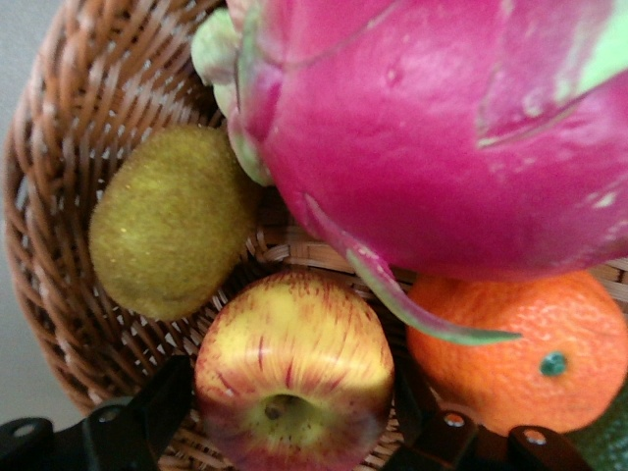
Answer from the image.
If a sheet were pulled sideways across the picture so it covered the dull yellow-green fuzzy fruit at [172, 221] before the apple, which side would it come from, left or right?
Left
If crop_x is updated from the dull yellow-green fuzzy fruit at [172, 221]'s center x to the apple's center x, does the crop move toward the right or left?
Right
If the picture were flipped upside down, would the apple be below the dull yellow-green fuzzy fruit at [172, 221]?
No
